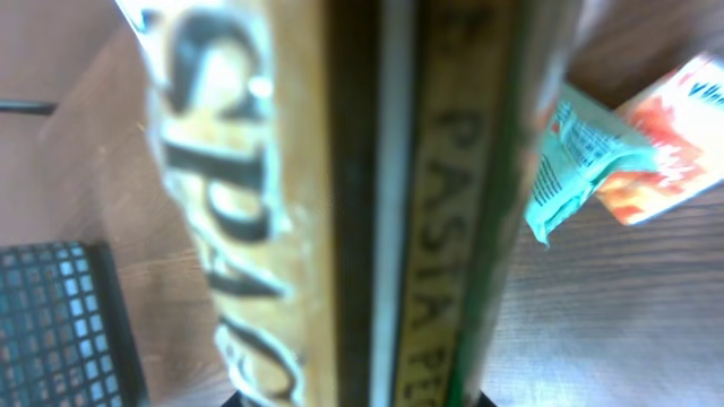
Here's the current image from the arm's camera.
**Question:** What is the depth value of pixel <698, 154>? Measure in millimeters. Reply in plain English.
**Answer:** Seen from the camera, pixel <698, 154> lies at a depth of 173 millimeters.

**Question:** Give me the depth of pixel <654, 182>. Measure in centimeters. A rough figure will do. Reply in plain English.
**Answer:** Pixel <654, 182> lies at roughly 18 centimeters from the camera.

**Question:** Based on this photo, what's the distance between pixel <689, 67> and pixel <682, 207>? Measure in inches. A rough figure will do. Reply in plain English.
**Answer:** The distance of pixel <689, 67> from pixel <682, 207> is about 3 inches.

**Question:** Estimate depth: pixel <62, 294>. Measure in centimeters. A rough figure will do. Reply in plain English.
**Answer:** The distance between the lens and pixel <62, 294> is 62 centimeters.

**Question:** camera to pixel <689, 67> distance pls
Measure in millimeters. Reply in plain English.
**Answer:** Pixel <689, 67> appears at a camera distance of 176 millimeters.

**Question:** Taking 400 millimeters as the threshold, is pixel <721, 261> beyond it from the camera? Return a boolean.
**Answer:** False

